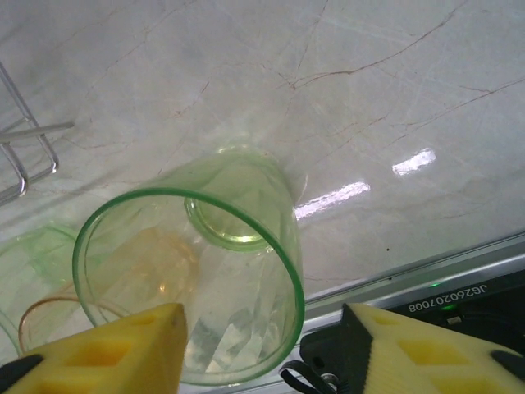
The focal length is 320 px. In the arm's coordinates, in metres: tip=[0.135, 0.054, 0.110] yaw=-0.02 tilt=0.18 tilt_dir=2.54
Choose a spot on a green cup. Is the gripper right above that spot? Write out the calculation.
Green cup: at (203, 238)
Where the gripper would land: (288, 199)
Offset right in the image ~ -0.054 m
Offset up in the image ~ -0.030 m
Image right, in the arm's axes = (cos(yaw), sin(yaw)) = (cos(-0.02), sin(-0.02)) = (1.000, -0.020)
Image up, in the arm's axes = (-sin(yaw), cos(yaw)) = (0.020, 1.000)
Move = offset right * image right + offset up * image up = -0.054 * (1.000, -0.020) + (-0.030) * (0.020, 1.000) = (-0.055, -0.029) m
New position = tip + move = (0.135, 0.054) + (-0.055, -0.029) = (0.080, 0.025) m
Length of the move = sqrt((-0.055)**2 + (-0.029)**2) = 0.062 m
Lined up (within 0.02 m)? 0.062 >= 0.02, so no
